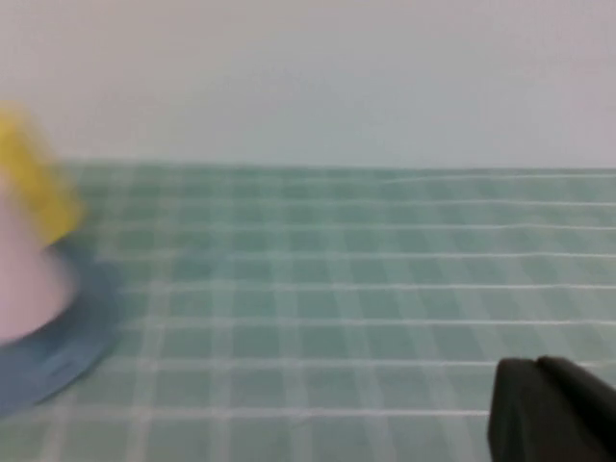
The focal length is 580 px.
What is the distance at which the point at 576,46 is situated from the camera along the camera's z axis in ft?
1.668

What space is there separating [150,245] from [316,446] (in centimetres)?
21.9

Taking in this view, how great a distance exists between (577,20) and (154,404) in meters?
0.452

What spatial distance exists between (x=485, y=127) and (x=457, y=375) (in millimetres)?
267

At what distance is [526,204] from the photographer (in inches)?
21.12

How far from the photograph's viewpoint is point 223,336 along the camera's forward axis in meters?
0.404

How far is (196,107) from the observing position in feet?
1.737

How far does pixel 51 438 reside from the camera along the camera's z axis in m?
0.342

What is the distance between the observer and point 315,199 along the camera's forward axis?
53.1 centimetres

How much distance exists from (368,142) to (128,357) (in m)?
0.301

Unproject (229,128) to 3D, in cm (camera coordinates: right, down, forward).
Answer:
(-6.7, -10.4, 54.4)

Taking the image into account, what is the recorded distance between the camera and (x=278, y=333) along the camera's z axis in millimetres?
408

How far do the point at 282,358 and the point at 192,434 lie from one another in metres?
0.077

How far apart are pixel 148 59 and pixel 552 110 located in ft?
1.209

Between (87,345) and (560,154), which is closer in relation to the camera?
(87,345)

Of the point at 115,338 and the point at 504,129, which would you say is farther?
the point at 504,129

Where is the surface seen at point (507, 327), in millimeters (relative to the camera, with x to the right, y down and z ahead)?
(149, 64, 421)

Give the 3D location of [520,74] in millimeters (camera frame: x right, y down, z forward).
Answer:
(195, -147, 522)

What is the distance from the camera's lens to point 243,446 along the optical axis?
34.2cm

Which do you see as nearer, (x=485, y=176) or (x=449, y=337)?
(x=449, y=337)

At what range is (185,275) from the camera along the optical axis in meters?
0.450
